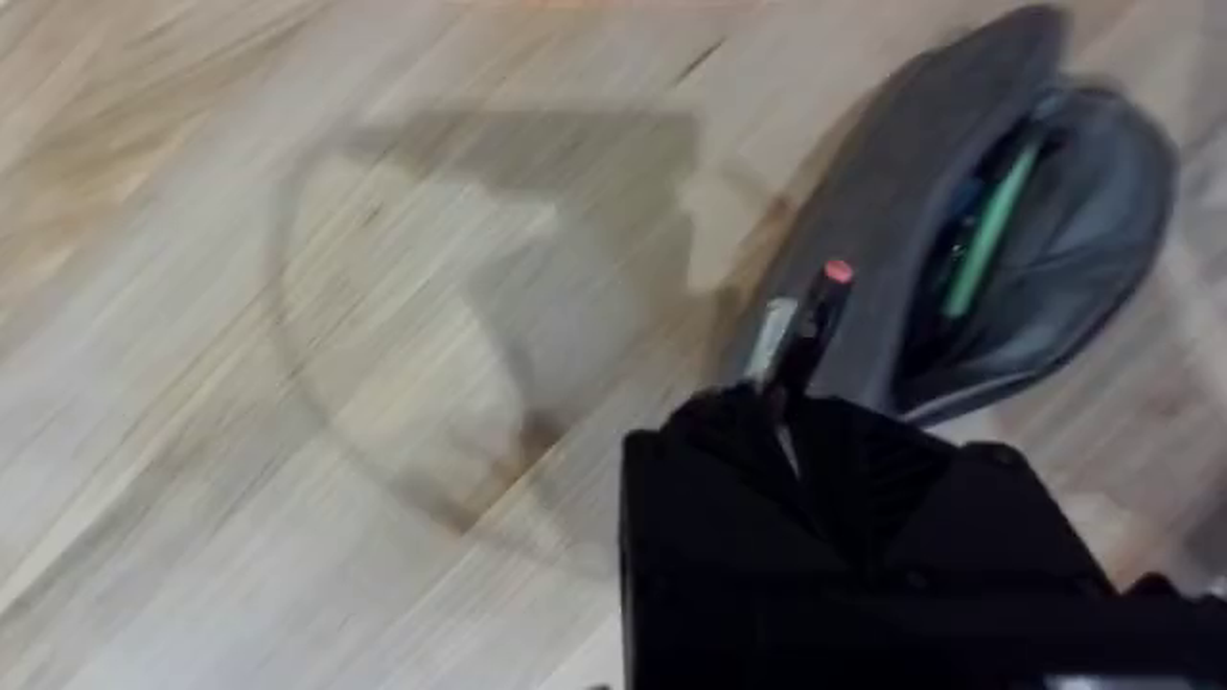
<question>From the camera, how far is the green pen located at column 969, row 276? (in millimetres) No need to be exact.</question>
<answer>Approx. 346 millimetres</answer>
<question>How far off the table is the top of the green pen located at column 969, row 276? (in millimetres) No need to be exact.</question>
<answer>Approx. 35 millimetres</answer>
